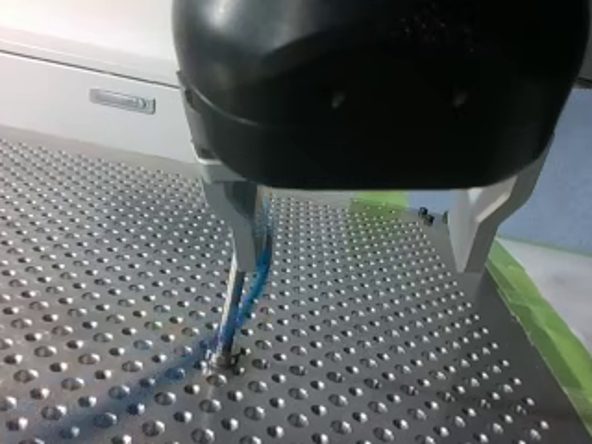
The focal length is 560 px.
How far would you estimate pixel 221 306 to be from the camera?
1.126 ft

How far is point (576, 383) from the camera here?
33.9 centimetres

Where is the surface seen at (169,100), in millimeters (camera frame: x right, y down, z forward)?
(-240, -230, 1088)

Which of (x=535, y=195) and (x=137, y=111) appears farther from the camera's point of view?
(x=137, y=111)

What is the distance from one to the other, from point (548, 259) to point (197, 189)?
37.8 cm

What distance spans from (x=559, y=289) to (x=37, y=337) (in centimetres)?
43.3

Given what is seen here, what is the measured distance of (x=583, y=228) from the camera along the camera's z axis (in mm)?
823

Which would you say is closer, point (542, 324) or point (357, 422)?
point (357, 422)

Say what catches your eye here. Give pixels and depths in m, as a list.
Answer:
- thin post (224,324): 0.279 m

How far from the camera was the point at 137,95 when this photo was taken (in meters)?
1.086

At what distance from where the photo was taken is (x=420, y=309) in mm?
396

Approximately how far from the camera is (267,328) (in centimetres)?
33.2

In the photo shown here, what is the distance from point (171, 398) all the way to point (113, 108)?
935 mm

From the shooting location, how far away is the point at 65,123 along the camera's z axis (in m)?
1.097

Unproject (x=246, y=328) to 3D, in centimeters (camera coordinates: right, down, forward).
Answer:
(-2.8, 6.1, 32.3)

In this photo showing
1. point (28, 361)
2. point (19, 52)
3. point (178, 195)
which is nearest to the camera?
point (28, 361)

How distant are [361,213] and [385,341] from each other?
283 mm

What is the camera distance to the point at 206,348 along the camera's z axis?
0.296 m
